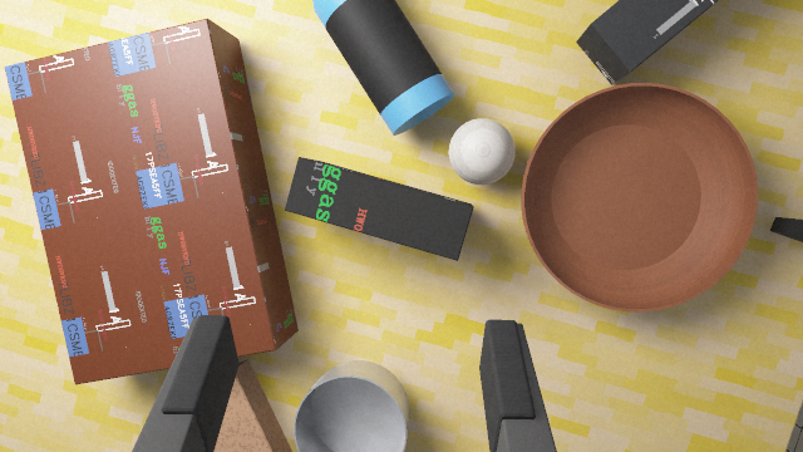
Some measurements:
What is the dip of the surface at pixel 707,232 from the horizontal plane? approximately 34°
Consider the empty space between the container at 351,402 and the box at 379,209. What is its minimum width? approximately 0.09 m
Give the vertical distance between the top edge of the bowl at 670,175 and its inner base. approximately 0.03 m
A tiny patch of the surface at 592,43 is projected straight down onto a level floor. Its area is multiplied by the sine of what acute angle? approximately 0°
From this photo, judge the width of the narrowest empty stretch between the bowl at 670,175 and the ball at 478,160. approximately 0.01 m
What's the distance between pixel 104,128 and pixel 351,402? approximately 0.24 m
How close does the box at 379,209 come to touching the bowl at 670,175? approximately 0.03 m
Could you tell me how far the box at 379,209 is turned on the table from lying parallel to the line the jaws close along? approximately 15°
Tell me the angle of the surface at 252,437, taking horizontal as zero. approximately 0°
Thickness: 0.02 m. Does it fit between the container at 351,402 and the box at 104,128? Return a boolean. true
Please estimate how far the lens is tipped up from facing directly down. approximately 7°
